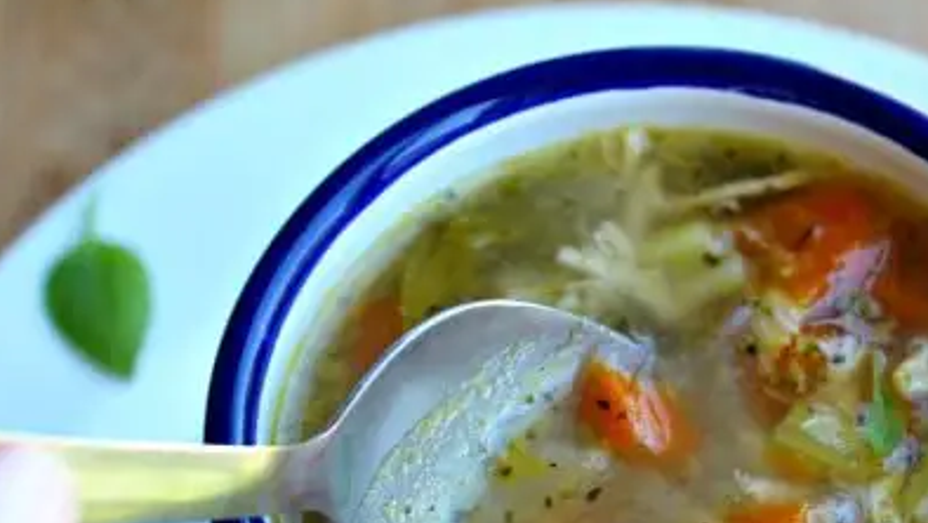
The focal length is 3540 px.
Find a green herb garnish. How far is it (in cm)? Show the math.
Position in the image: (100, 302)
Opposite edges: (90, 210), (123, 380)
Size in the image = sqrt((123 - 90)^2 + (380 - 210)^2) = 173 px
Physical size: about 1.8 cm
Distance = focal length * physical size / size in the image = 3540 * 1.8 / 173 = 36.8 cm
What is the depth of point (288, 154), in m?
0.39
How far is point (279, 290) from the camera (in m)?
0.33
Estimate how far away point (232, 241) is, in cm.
38.5
